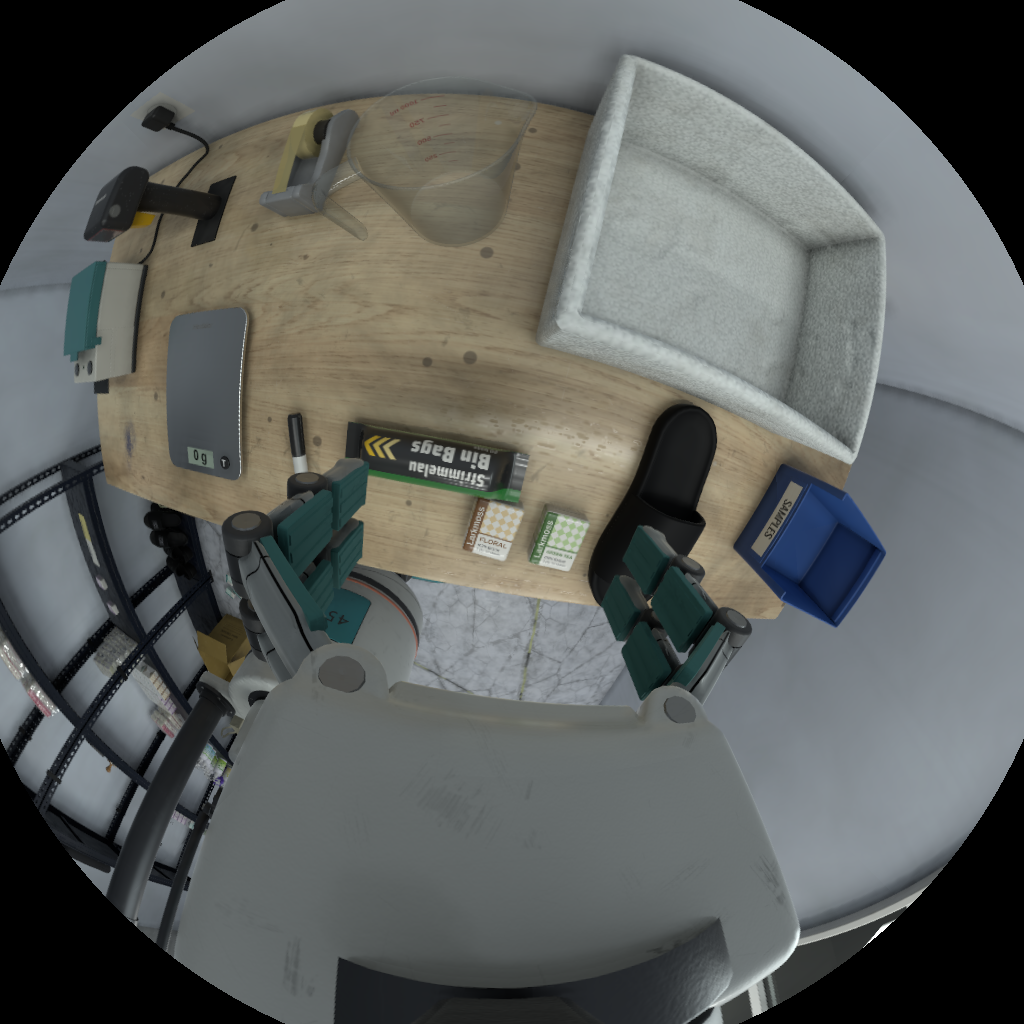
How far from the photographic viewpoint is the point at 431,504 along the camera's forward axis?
0.374m

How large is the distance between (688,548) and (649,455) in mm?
109

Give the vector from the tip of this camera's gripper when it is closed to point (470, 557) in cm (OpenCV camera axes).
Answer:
(-4.3, 4.2, 25.5)

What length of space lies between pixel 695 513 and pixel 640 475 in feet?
0.273

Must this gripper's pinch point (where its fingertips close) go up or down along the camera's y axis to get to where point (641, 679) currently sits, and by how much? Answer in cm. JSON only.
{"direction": "down", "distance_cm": 5.2}

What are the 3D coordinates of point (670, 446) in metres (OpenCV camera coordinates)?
(0.170, -0.070, 0.331)

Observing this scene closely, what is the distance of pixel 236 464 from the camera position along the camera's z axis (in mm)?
324

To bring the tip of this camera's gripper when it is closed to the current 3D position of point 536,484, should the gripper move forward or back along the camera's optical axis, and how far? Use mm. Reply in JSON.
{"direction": "forward", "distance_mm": 219}

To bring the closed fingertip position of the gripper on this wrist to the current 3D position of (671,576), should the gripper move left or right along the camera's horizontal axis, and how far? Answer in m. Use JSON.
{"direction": "right", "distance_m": 0.065}

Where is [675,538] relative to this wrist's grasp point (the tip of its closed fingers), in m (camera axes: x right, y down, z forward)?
(0.173, 0.014, 0.167)

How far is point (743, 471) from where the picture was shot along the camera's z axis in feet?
1.196

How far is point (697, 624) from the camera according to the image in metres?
0.094

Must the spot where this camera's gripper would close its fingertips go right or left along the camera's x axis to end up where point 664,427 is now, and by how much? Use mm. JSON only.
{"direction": "right", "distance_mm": 164}

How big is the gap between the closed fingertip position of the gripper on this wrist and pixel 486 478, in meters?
0.167

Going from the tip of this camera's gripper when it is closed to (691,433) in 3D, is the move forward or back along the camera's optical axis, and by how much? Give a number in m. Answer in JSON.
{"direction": "forward", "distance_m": 0.177}

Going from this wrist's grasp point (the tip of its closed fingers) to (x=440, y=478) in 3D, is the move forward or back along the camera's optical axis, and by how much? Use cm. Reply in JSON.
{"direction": "forward", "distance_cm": 15.9}

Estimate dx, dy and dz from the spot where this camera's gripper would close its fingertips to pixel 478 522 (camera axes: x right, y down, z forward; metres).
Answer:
(-0.029, -0.002, 0.208)

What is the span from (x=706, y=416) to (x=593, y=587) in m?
0.237

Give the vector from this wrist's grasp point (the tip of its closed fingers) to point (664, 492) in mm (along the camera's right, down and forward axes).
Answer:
(178, -35, 205)

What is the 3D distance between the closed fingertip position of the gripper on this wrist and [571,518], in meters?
0.220
